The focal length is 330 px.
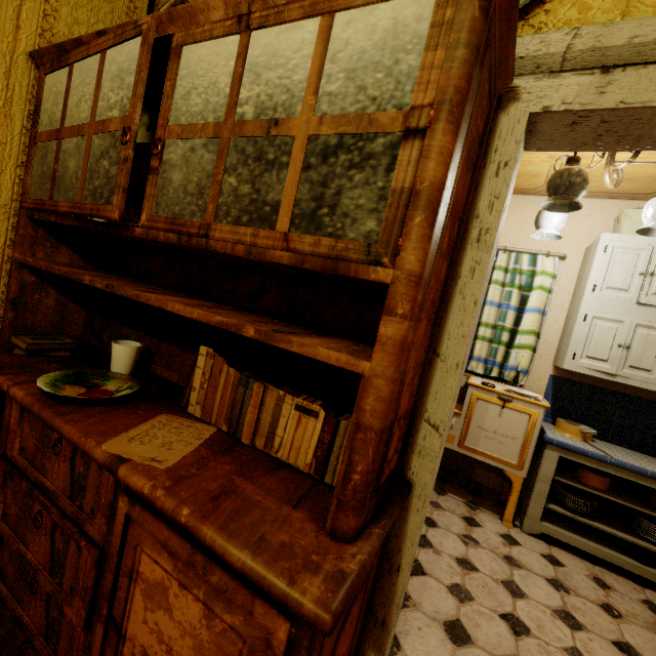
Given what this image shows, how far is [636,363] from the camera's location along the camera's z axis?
2465mm

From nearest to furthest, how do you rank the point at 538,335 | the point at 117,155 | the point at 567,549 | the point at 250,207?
the point at 250,207
the point at 117,155
the point at 567,549
the point at 538,335

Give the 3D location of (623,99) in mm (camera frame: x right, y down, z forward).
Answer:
(768, -592, 852)

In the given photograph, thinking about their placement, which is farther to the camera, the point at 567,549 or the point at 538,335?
the point at 538,335

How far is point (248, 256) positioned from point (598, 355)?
2.91 m

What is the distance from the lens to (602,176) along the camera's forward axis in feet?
8.66

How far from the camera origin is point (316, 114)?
2.55 feet

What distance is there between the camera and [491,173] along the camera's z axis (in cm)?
99

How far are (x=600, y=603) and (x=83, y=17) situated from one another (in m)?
4.31

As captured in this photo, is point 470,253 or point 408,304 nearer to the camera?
point 408,304

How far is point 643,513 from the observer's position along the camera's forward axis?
2.57 meters

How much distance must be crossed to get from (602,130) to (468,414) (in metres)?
2.33

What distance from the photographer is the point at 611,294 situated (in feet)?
8.37

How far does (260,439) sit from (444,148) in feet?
3.02

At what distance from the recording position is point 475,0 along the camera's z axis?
24.6 inches

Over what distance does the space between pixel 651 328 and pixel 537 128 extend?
235cm

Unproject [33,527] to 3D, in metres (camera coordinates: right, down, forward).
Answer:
(-0.92, 0.62, 1.02)

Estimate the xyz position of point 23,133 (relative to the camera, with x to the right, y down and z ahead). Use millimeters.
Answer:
(-1353, -862, 1455)

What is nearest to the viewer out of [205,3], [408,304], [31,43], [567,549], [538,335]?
[408,304]

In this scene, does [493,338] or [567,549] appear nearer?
[567,549]

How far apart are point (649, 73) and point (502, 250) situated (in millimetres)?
2600

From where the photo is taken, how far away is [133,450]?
873 millimetres

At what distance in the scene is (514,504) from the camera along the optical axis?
268 cm
